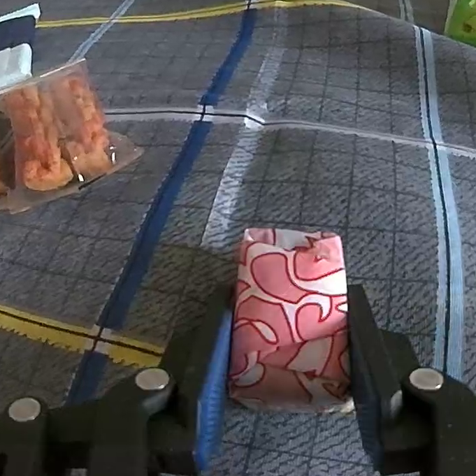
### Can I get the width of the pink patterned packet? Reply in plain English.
It's about 28 millimetres across.

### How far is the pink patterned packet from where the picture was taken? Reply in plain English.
I'd say 97 millimetres.

